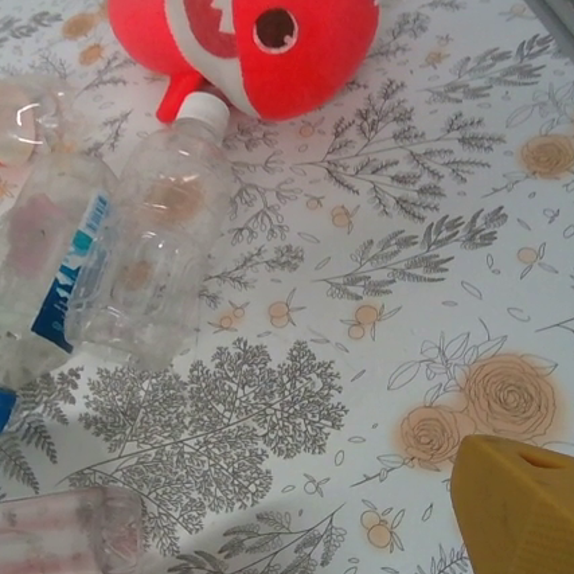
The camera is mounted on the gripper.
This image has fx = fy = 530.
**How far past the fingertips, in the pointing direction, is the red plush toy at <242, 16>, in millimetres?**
249

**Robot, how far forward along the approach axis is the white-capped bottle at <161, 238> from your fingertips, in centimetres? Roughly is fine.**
18

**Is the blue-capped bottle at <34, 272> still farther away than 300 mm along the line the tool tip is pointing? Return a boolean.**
False

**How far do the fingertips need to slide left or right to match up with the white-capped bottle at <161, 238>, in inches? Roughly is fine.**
1 left

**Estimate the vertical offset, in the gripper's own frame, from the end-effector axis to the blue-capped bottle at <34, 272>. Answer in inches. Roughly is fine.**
2 down

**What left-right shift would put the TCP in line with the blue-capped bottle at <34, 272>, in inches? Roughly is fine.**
4 left

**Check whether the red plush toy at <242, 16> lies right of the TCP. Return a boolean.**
True

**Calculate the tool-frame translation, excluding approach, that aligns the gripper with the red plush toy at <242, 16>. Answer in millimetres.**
14 right and 69 up

